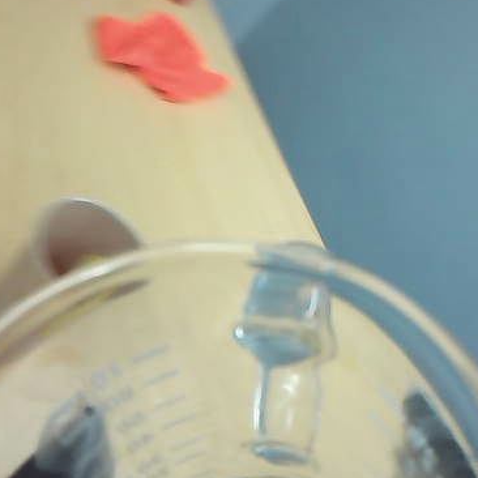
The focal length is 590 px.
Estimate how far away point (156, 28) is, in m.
0.744
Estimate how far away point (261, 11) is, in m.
2.580
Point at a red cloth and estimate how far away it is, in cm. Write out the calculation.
Location: (157, 45)
Edges: (105, 17), (221, 90)
Span in pixels = sqrt((221 - 105)**2 + (90 - 17)**2) = 137 px
Real span ~ 16.2 cm
Distance from the camera = focal length * real span / span in pixels = 590 * 16.2 / 137 = 69.8 cm
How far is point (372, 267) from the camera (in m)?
1.880
